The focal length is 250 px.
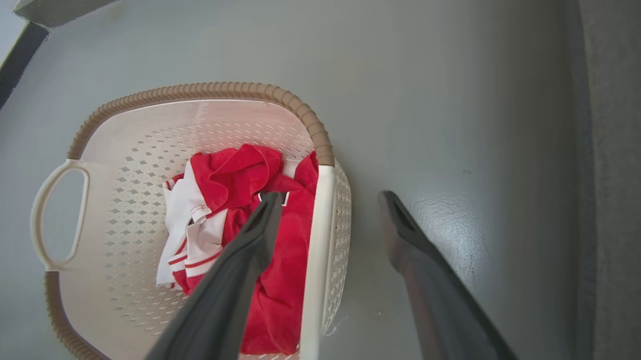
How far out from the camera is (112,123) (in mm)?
229

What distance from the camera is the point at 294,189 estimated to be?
0.793 ft
